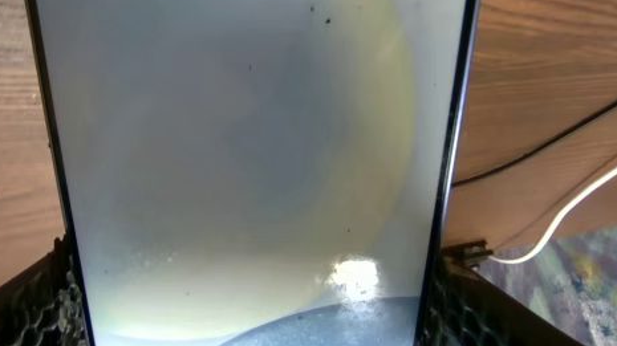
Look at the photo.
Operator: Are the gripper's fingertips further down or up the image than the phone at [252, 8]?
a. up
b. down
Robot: b
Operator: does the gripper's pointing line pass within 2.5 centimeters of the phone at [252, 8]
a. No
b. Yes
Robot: a
